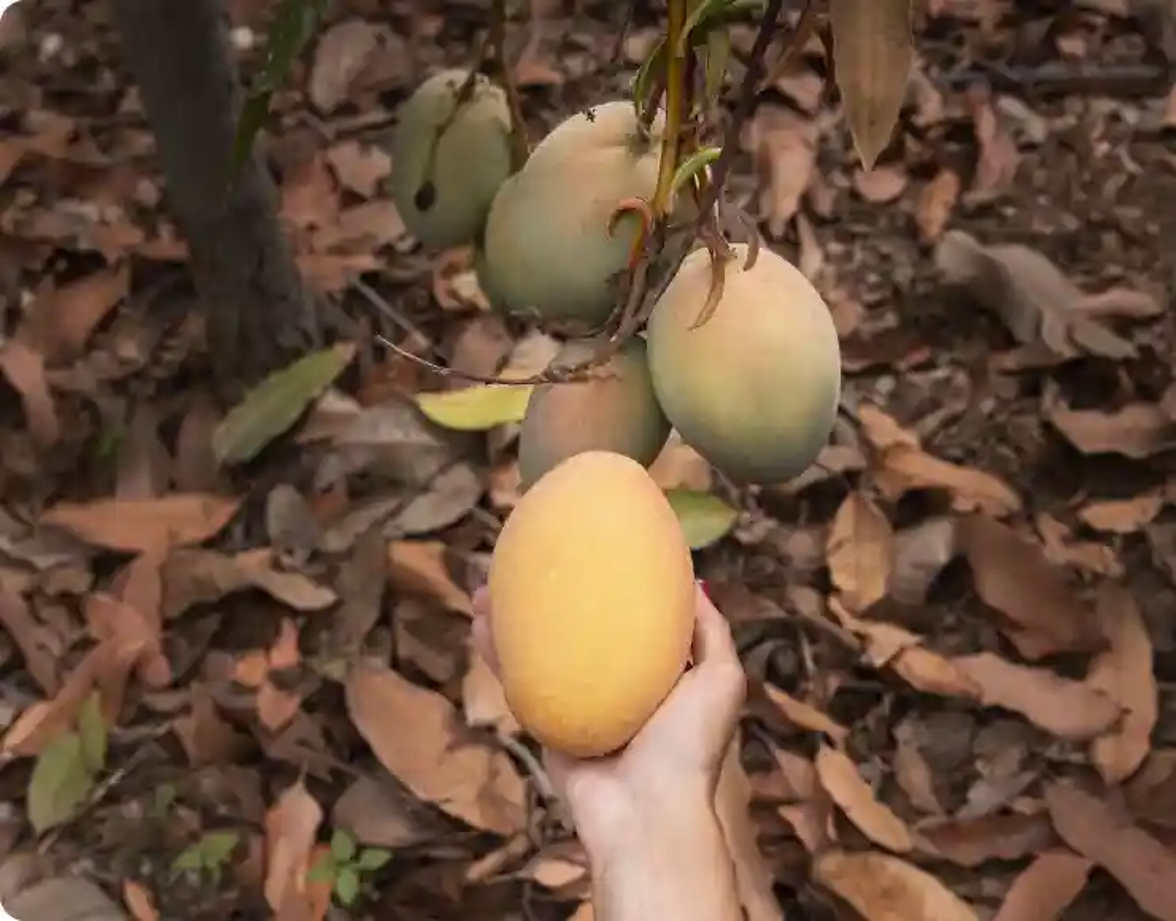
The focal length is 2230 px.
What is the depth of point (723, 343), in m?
0.881
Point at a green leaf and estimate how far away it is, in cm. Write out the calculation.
Location: (277, 404)
Opposite edges: (216, 454), (350, 343)
Size in pixels = √((350 - 216)² + (454 - 343)²) = 174 px
Actual size ≈ 13.3 cm
Distance = focal length × actual size / size in pixels = 2230 × 13.3 / 174 = 170.5 cm
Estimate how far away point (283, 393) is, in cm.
171.7
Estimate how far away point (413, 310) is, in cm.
188.1
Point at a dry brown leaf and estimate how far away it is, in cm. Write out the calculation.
Location: (145, 520)
Opposite edges: (42, 523), (235, 513)
Size in pixels = √((235 - 42)² + (523 - 513)²) = 193 px
Actual size ≈ 14.6 cm
Distance = focal length × actual size / size in pixels = 2230 × 14.6 / 193 = 168.7 cm
